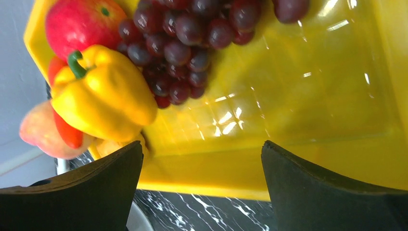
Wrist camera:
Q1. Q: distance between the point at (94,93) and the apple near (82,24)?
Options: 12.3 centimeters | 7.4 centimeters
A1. 7.4 centimeters

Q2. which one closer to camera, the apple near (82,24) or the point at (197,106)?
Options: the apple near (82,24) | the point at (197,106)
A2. the apple near (82,24)

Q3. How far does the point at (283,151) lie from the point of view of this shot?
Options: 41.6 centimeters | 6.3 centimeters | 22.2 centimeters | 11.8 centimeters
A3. 11.8 centimeters

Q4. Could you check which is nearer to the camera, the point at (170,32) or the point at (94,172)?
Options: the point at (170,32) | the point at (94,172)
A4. the point at (94,172)

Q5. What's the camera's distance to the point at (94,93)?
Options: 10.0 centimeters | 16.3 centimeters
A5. 16.3 centimeters

